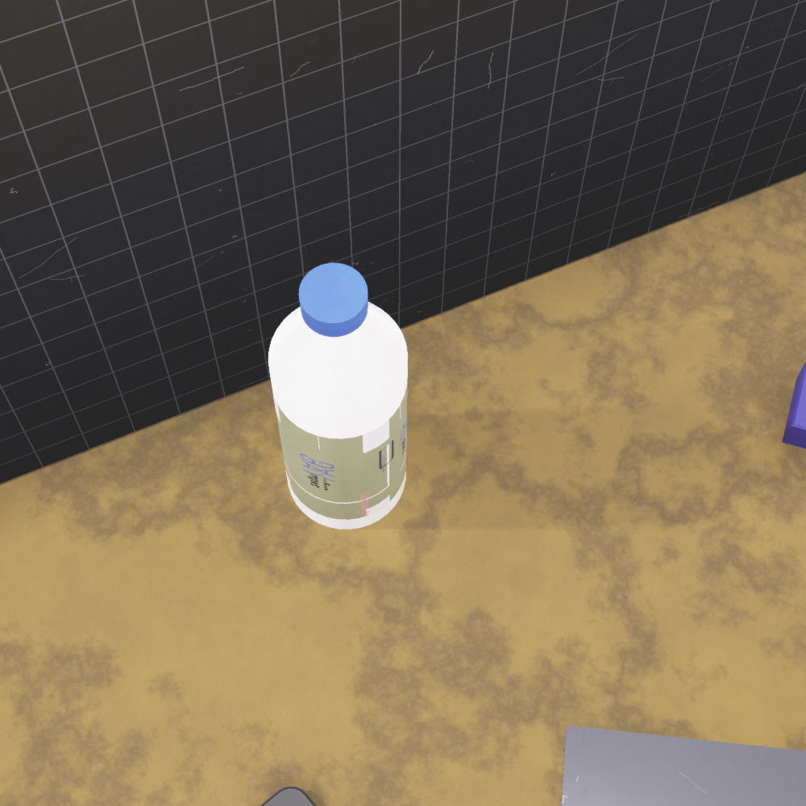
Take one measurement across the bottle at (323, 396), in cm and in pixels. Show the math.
Physical span ≈ 6.3 cm
Edges: (273, 396), (406, 396)
Apparent span = 406 - 273 = 133 px
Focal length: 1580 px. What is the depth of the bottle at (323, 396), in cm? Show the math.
Depth = focal length · physical span / apparent span = 1580 · 6.3 / 133 = 74.8 cm
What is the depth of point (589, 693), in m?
0.821
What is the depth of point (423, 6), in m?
0.849
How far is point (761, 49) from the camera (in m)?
1.042
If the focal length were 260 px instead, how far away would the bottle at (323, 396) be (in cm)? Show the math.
Depth = focal length · physical span / apparent span = 260 · 6.3 / 133 = 12.3 cm
